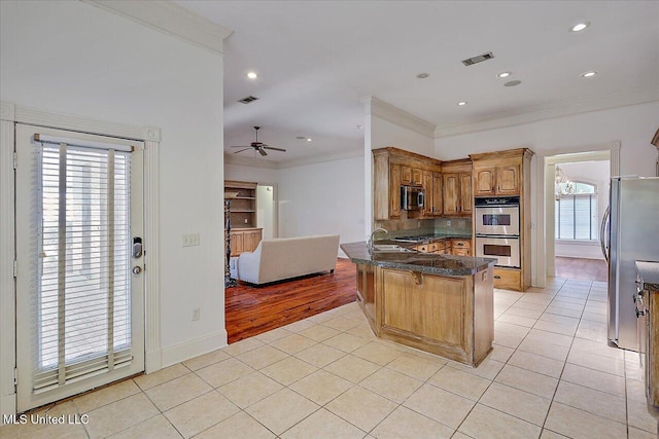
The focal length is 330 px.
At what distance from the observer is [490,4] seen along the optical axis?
287 cm

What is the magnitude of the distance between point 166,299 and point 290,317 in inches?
68.6

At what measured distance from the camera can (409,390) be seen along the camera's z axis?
250 cm

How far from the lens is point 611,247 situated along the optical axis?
334cm

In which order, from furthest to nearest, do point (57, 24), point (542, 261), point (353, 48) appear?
point (542, 261) → point (353, 48) → point (57, 24)

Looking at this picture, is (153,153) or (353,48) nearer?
(153,153)

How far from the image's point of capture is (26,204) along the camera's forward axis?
2.24 meters

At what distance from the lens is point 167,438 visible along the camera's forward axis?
6.51 feet

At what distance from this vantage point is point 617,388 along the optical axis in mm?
2510

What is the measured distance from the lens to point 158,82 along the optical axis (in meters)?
2.83

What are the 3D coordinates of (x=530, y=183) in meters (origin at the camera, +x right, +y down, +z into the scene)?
(3.52, -0.63, 5.73)

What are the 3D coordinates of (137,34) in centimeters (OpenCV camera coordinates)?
(-159, -154, 272)

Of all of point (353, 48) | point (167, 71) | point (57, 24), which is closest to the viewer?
point (57, 24)

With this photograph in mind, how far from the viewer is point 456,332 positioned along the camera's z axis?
9.54 ft

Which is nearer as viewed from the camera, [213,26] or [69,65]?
[69,65]

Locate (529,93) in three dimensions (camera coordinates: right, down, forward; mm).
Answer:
(3032, -1917, 4965)

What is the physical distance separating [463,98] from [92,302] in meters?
5.37

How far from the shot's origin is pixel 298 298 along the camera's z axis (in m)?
5.13

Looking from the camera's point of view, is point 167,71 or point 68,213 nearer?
point 68,213

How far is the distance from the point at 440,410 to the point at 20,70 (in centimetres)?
365

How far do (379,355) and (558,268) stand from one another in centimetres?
659

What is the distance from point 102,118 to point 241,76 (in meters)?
2.12

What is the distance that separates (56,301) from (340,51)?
11.4 feet
